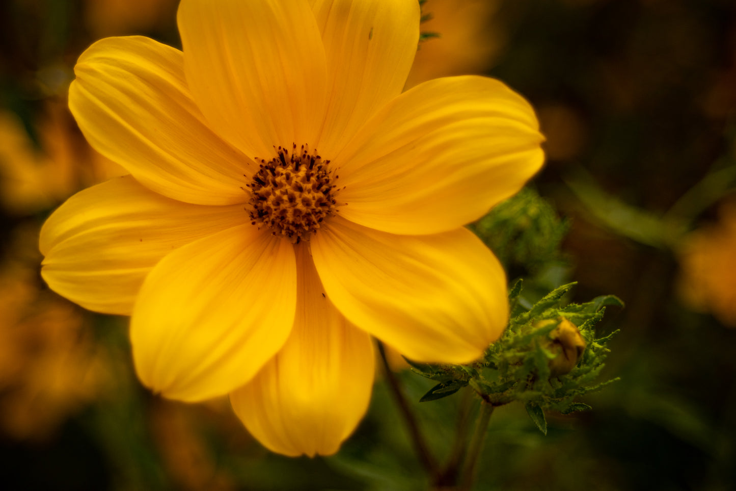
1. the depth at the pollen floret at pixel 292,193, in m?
About 0.111 meters.
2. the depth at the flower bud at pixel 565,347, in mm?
About 91 millimeters.
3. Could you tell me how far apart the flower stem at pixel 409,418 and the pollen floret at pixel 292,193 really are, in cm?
About 2.9 centimeters.
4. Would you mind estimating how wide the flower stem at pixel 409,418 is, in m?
About 0.001 meters.
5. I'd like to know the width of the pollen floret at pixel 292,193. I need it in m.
About 0.010 meters.
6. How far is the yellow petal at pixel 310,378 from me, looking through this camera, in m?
About 0.096 meters.
